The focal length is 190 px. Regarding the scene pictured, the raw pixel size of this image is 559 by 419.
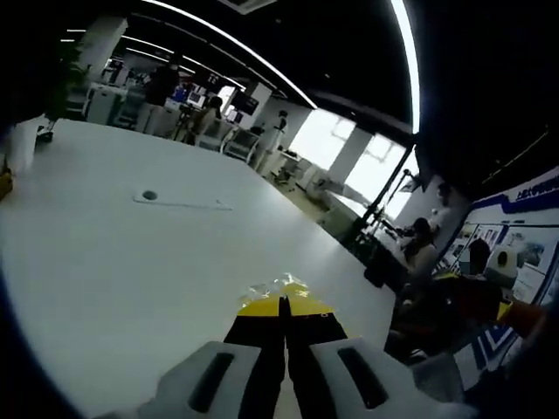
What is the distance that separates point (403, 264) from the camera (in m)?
0.71

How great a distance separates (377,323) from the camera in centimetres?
39.3

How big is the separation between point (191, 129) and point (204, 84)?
1.05 m

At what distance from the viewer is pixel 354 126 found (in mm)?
4879

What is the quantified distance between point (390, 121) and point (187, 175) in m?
4.34

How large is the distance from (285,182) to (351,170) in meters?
1.91

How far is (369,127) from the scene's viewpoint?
461.1 cm

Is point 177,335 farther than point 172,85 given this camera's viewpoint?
No

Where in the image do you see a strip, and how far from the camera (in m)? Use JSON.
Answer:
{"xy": [179, 202], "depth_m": 0.424}

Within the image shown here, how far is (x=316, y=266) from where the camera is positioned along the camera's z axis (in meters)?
0.52

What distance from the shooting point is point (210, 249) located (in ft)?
1.16

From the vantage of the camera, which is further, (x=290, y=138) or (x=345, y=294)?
(x=290, y=138)

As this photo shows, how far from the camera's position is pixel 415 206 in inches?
148.64

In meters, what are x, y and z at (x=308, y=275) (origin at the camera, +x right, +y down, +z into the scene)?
(0.067, 0.173, 0.460)

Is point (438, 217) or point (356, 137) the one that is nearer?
point (438, 217)

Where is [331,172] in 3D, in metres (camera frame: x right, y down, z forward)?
(1.414, -1.083, 5.213)

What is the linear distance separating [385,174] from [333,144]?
1.82 metres

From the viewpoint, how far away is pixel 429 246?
137.4 centimetres
